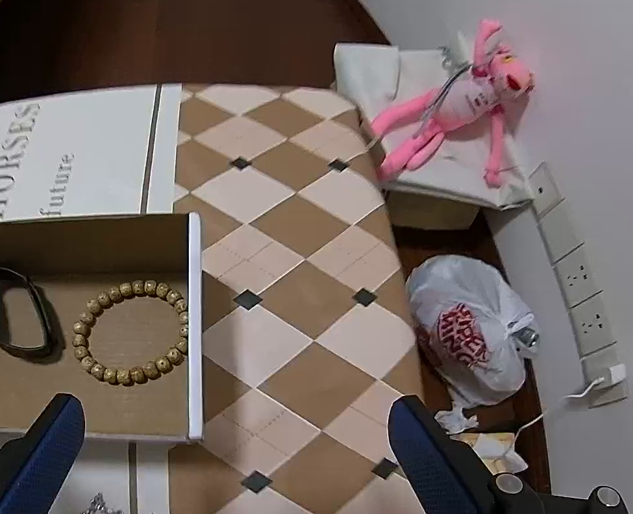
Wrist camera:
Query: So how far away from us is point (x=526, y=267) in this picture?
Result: 75.1 cm
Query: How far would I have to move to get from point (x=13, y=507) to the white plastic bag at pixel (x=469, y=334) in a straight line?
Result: 63.3 cm
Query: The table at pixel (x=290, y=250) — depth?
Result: 29.4 cm
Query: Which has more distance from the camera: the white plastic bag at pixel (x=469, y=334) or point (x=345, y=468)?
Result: the white plastic bag at pixel (x=469, y=334)
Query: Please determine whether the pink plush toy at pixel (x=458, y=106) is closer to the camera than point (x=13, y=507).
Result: no
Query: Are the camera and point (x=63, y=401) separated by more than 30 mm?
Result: yes
